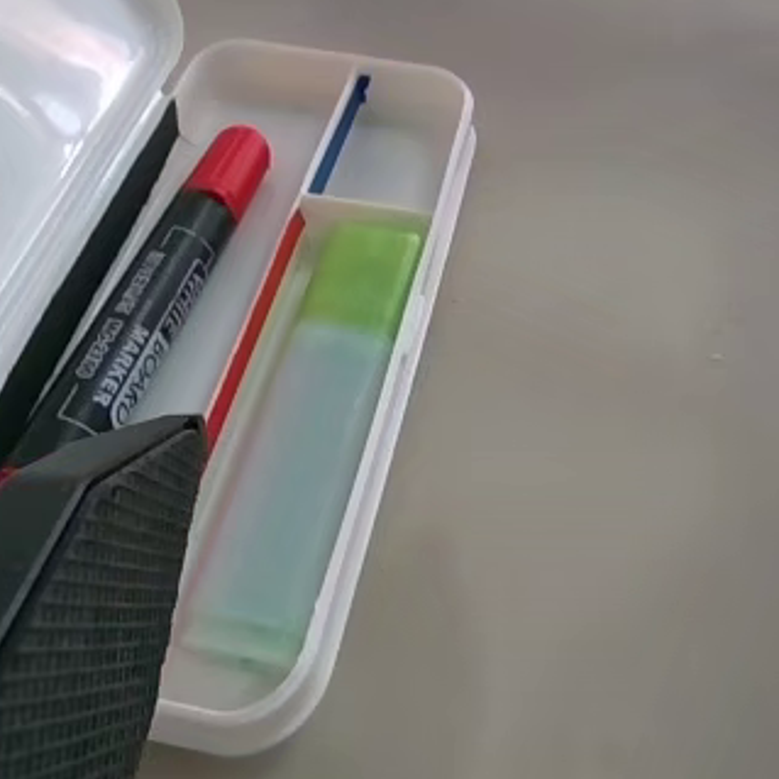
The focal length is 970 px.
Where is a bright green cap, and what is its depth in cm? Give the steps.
Position in the image: (360, 286)
Endpoints: (317, 260), (408, 287)
Size in the image = sqrt((408 - 317)**2 + (287 - 260)**2) = 95 px
Physical size ~ 2.6 cm
Depth = focal length * physical size / size in the image = 970 * 2.6 / 95 = 26.5 cm
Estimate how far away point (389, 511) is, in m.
0.217
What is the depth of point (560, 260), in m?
0.261
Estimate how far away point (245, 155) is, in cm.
26.4
